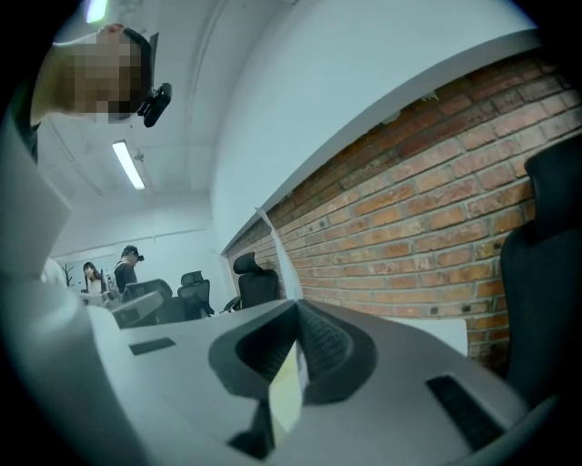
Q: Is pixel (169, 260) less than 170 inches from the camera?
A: yep
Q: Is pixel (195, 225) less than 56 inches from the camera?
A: nope
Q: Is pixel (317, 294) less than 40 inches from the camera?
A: yep
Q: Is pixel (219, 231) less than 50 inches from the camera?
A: nope
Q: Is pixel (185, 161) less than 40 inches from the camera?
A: nope
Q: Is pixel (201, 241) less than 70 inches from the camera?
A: nope
